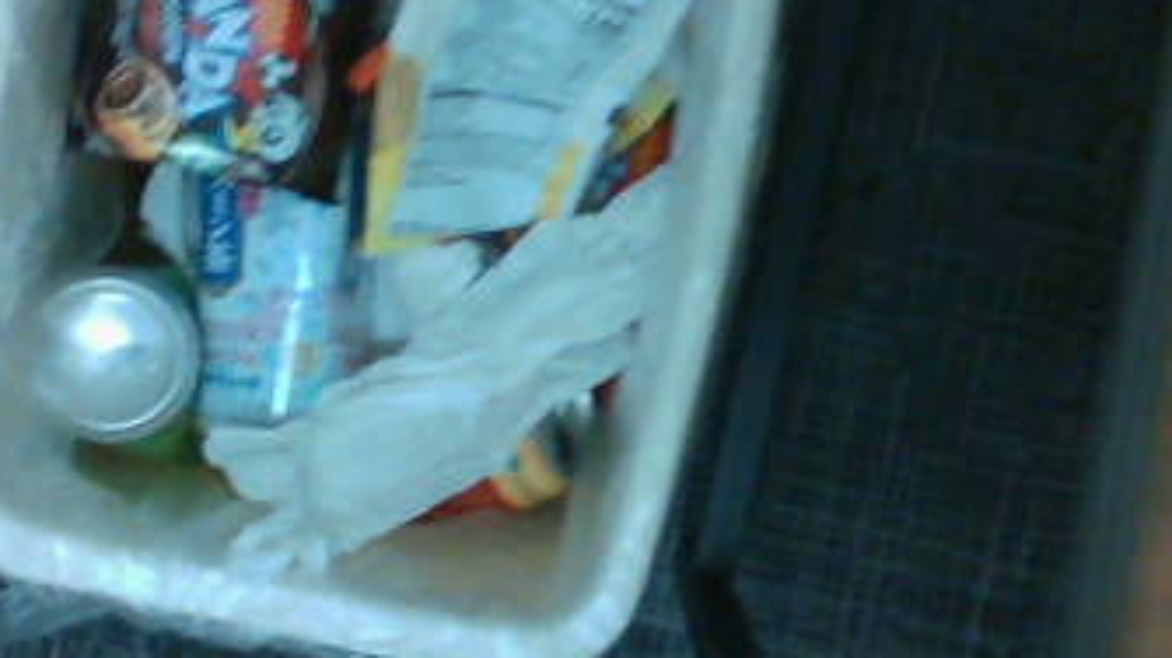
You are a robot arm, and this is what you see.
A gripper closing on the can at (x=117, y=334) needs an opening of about 0.050 m.
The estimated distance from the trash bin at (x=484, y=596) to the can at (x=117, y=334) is 0.139 m.
